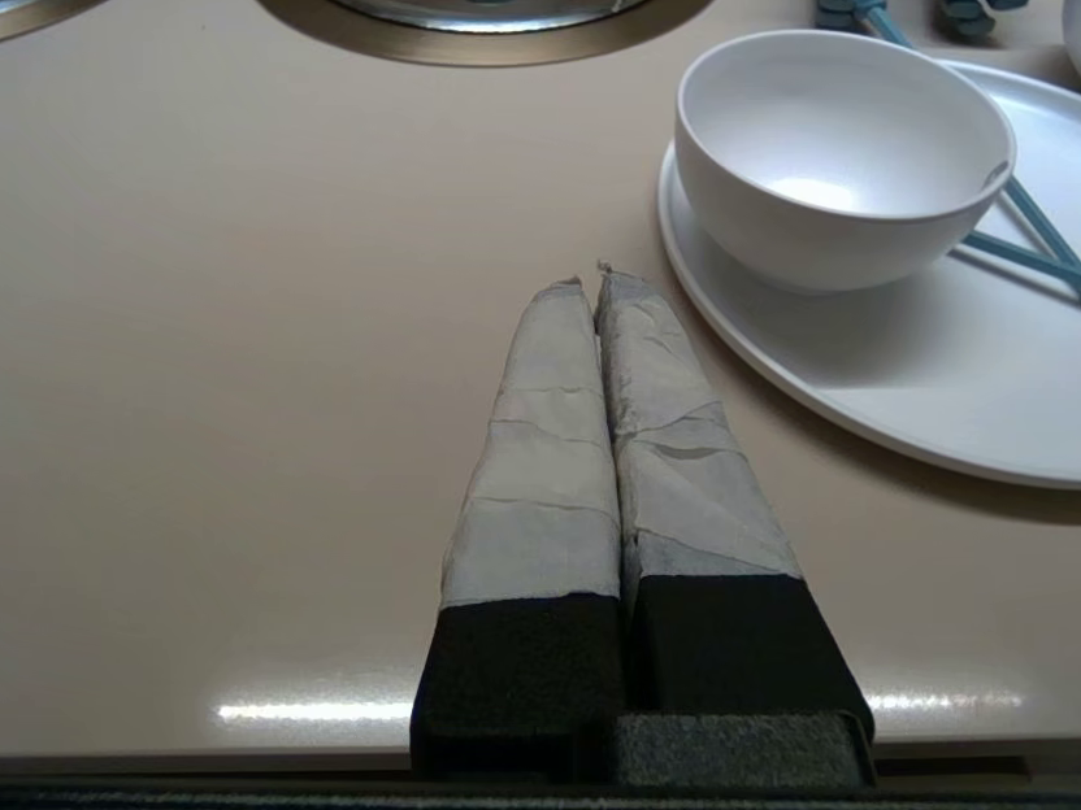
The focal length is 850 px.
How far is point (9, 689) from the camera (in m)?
0.23
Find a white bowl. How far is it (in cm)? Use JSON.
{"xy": [843, 143], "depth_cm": 33.7}
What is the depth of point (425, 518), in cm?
26.6
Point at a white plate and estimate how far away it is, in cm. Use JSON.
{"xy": [959, 364], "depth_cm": 30.1}
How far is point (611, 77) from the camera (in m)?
0.43
